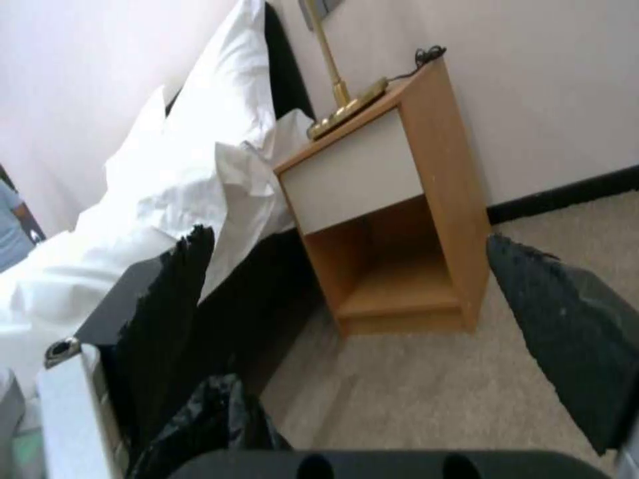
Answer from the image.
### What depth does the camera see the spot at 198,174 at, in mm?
roughly 679 mm

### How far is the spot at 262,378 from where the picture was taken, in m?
roughly 1.068 m

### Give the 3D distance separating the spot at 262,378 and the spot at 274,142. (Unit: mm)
roughly 580 mm

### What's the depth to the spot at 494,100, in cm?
roughly 87.7 cm

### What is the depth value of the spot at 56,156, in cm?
roughly 220.9 cm

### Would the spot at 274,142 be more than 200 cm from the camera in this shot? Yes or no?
no

